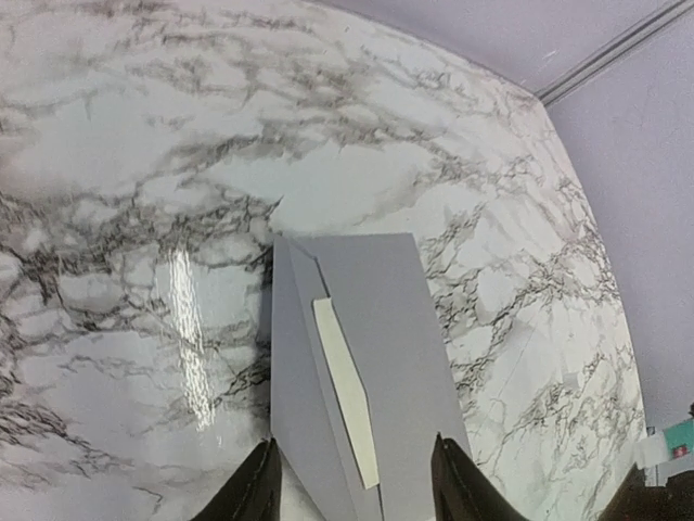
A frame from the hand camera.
1. What is the range offset of pixel <544, 15> behind pixel <157, 395>? [cm] Just the number.
28.0
2. How much is the distance from pixel <40, 317> to pixel <47, 183>? [cm] Just the number.
8.2
3. Length of the straight line joining pixel <299, 442> and pixel <544, 15>? [cm] Just the number.
67.3
4. Estimate the camera's range to pixel <355, 45>. [cm] Just the number.
36.0
5. Looking at this photo, what's the depth of pixel <299, 442>? [cm] Just the number.
20.1
6. Please tell me the depth of pixel <295, 228> as seen from the camera. [cm] Just the number.
24.8
7. How far does pixel <47, 183> lie from the point of view of this shot? [cm] Just the number.
16.6
8. How far is pixel <40, 317> from me, looking through this camera? [cm] Just the number.
14.7
